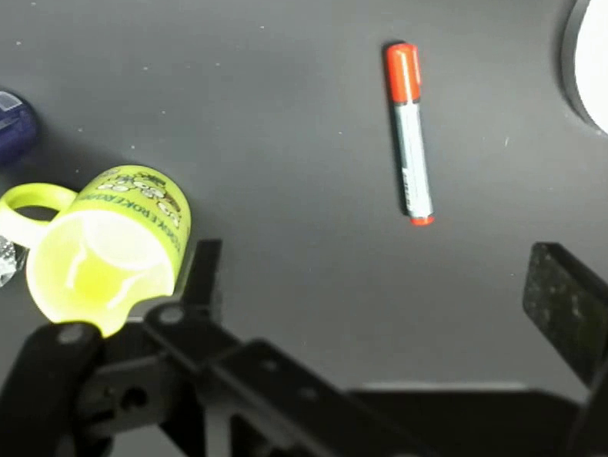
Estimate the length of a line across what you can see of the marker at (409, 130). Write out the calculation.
Actual size ≈ 13.3 cm
Opposite edges: (400, 43), (420, 225)
Size in pixels = √((420 − 400)² + (225 − 43)²) = 183 px
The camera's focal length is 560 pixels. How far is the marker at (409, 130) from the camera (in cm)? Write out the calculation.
Depth = focal length × actual size / size in pixels = 560 × 13.3 / 183 = 40.7 cm
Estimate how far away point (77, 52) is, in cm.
38.5
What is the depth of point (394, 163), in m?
0.417
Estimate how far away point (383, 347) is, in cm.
47.3
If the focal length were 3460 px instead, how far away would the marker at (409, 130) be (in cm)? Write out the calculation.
Depth = focal length × actual size / size in pixels = 3460 × 13.3 / 183 = 251.5 cm
